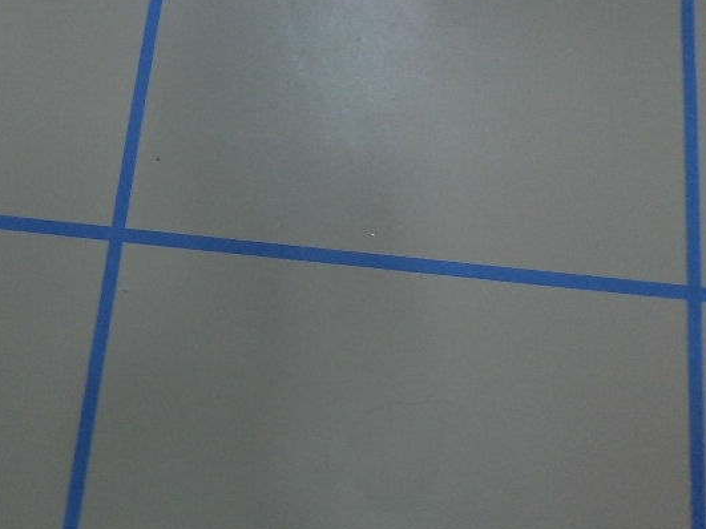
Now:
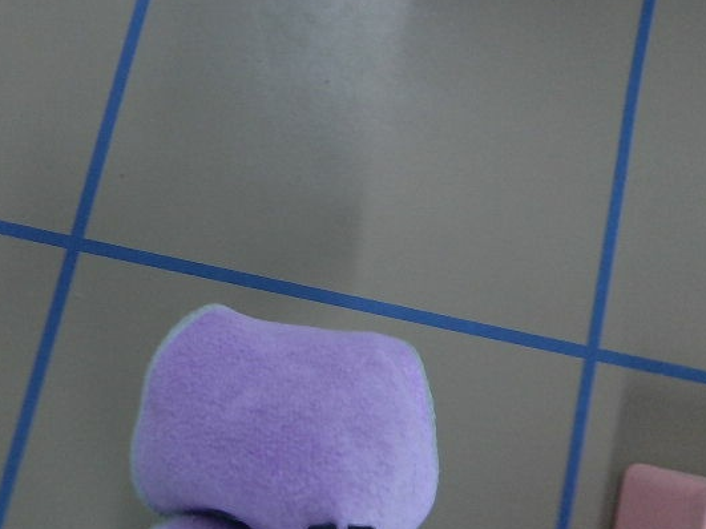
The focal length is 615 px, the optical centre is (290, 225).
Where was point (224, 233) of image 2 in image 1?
[270, 206]
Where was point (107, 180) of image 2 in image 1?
[142, 166]
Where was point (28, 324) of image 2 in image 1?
[75, 325]
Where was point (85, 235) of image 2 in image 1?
[127, 225]
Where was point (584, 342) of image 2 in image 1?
[683, 282]
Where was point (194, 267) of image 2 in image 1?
[243, 246]
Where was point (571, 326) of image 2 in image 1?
[665, 268]
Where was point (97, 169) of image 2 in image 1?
[131, 156]
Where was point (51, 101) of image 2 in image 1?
[77, 94]
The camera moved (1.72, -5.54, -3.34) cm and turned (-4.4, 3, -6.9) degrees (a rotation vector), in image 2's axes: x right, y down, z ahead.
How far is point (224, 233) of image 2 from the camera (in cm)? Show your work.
Match in image 1: (270, 206)
Lens distortion: small
With the camera's turn undone = (270, 206) rotated by (4.4, -3, 6.9) degrees = (243, 154)
Shift in y = 154 - 233 = -79 px
Pixels from centre = 154 - 225 = -71 px
Depth = (focal length × move down - pixels from centre × move ahead) / shift = (615 × (-5.54) - (-71) × (-3.34)) / (-79) = (-3407.1 - 237.14) / (-79) = -3644.24 / (-79) = 46.1 cm
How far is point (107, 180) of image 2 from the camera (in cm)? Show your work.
Match in image 1: (142, 166)
Lens distortion: small
With the camera's turn undone = (142, 166) rotated by (4.4, -3, 6.9) degrees = (117, 97)
Shift in y = 97 - 180 = -83 px
Pixels from centre = 97 - 225 = -128 px
Depth = (focal length × move down - pixels from centre × move ahead) / shift = (615 × (-5.54) - (-128) × (-3.34)) / (-83) = (-3407.1 - 427.52) / (-83) = -3834.62 / (-83) = 46.2 cm
